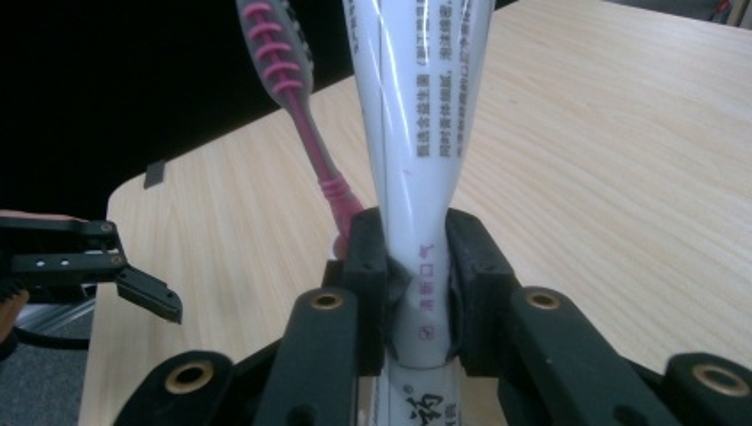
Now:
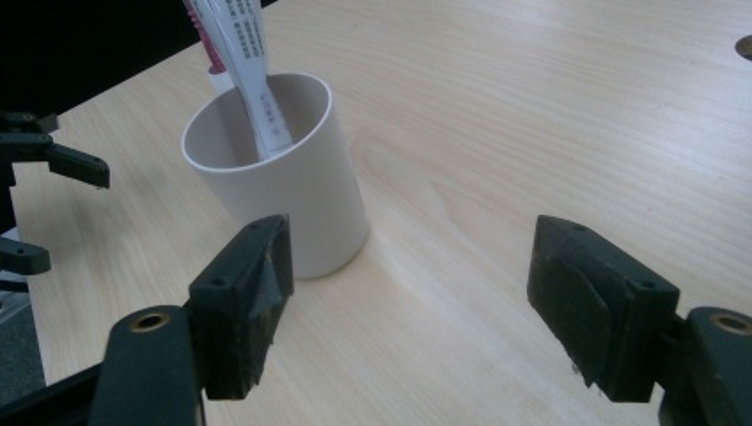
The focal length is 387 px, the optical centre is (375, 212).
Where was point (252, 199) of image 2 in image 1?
out of view
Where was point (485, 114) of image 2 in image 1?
[751, 326]
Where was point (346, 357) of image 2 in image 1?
out of view
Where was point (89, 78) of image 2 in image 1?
[205, 117]
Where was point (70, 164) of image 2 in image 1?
[140, 298]
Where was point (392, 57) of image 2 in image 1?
[569, 166]
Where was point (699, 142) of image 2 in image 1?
out of view
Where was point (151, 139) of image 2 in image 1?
[248, 227]
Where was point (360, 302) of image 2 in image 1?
out of view
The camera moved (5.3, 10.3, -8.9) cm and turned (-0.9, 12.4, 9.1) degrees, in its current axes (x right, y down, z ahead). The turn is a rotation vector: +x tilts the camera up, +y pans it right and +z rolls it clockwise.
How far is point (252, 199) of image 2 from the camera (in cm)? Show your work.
Match in image 1: out of view, so can't triangulate
Depth ≈ 17.7 cm
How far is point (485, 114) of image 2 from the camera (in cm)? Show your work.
Match in image 1: (751, 326)
Lens distortion: small
Corrected for the turn = (751, 326) rotated by (0.9, -12.4, -9.1) degrees = (624, 257)
Disparity in y = 257 − 114 = 143 px
Pixels from centre = 257 − 212 = 45 px
Depth = (focal length × move down − pixels from centre × move ahead) / disparity = (387 × 10.3 − 45 × (-8.9)) / 143 = (3986.1 − (-400.5)) / 143 = 4386.6 / 143 = 30.7 cm
